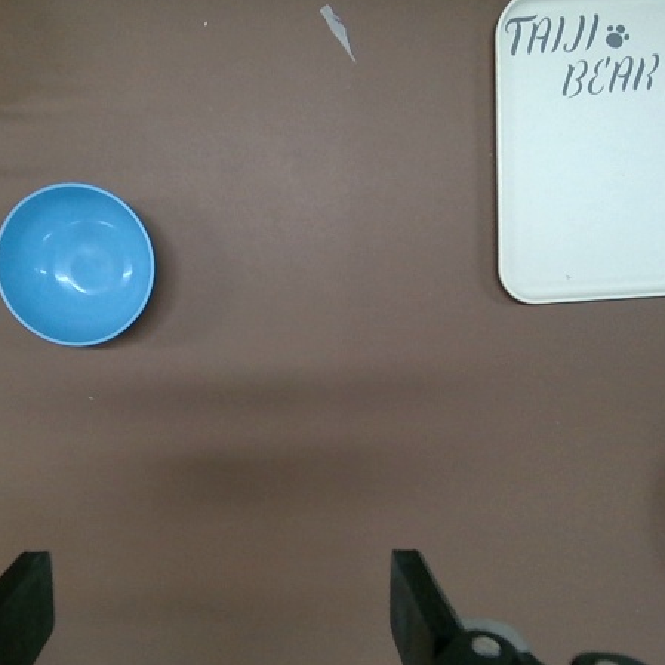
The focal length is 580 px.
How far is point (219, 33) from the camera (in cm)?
49.8
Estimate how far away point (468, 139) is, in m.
0.51
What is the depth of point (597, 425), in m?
0.54
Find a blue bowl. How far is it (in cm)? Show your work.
Pixel: (74, 264)
Opposite edges: (75, 184), (75, 345)
Apparent size = 345 − 184 = 161 px
Physical size ≈ 13.6 cm
Distance = focal length × physical size ÷ apparent size = 580 × 13.6 ÷ 161 = 49.0 cm
